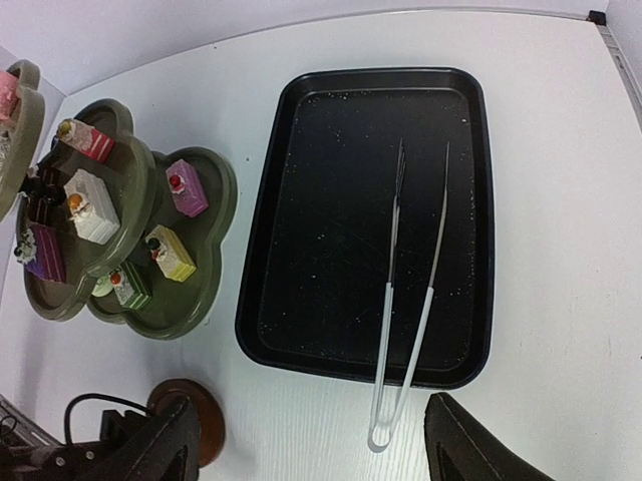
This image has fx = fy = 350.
> nearer the camera? the point at column 247, row 463 or the point at column 511, row 375
The point at column 511, row 375
> farther from camera: the point at column 190, row 31 or the point at column 244, row 211?
The point at column 190, row 31
> What depth does the camera see the point at column 367, row 96 at? (in millimeters)
392 mm
> distance camera the point at column 299, row 241
(in millimeters)
363 mm
> Say the depth of the point at column 470, row 23. (in millimeters)
385 mm
> Roughly how far is the point at column 244, row 211 from the point at column 299, row 241 in the actual scene? (in millimeters)
81 mm
